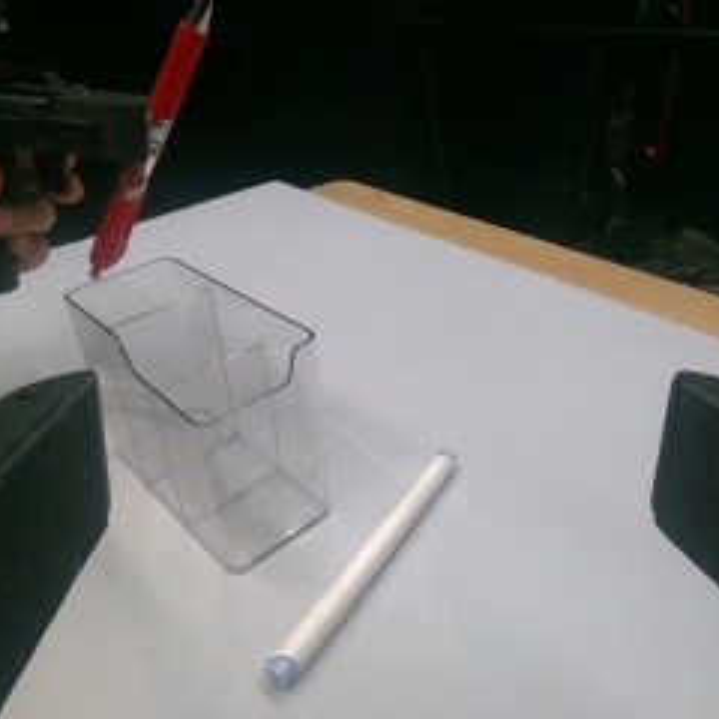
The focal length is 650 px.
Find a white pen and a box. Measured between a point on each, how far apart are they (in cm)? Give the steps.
White pen: pixel (286, 666), depth ≈ 24.3 cm
Box: pixel (202, 441), depth ≈ 25.0 cm
Gap across the image ≈ 9.0 cm
Depth gap = 25.0 - 24.3 = 0.7 cm
Straight-line distance = √(gap across the image² + depth gap²) = √(9.0² + 0.7²) = 9.0 cm
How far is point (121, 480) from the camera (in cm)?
35.6
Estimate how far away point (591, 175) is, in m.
1.849
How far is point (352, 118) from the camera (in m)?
1.554
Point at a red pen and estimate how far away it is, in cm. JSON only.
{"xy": [118, 217], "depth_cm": 28.5}
